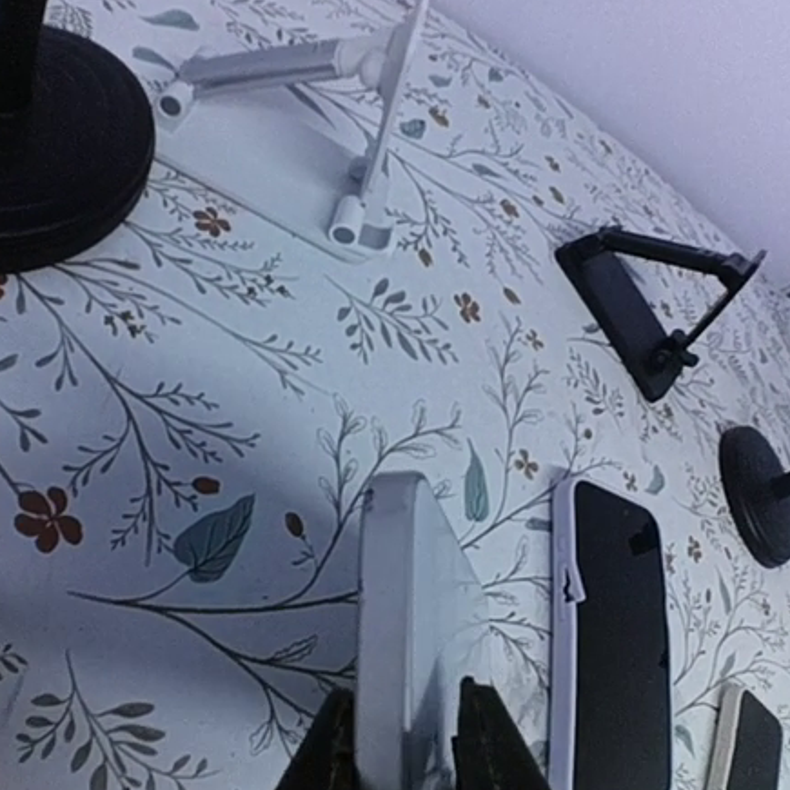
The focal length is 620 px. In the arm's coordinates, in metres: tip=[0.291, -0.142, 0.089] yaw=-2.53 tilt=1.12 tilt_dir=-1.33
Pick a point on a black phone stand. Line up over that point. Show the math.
Black phone stand: pixel (656, 356)
Going straight down, the gripper lands at: (229, 712)
Gap right in the picture ≈ 0.242 m
Gap up in the picture ≈ 0.211 m
Picture right, in the arm's axes = (cos(yaw), sin(yaw)) = (cos(-2.53), sin(-2.53)) = (-0.819, -0.574)
Picture up, in the arm's axes = (-sin(yaw), cos(yaw)) = (0.574, -0.819)
Move = gap right × picture right + gap up × picture up = 0.242 × (-0.819, -0.574) + 0.211 × (0.574, -0.819) = (-0.077, -0.312) m
Target = tip + move = (0.291, -0.142) + (-0.077, -0.312) = (0.214, -0.454) m
Distance to move = √((-0.077)² + (-0.312)²) = 0.321 m
Already lined up (within 0.02 m)? 0.321 ≥ 0.02, so no
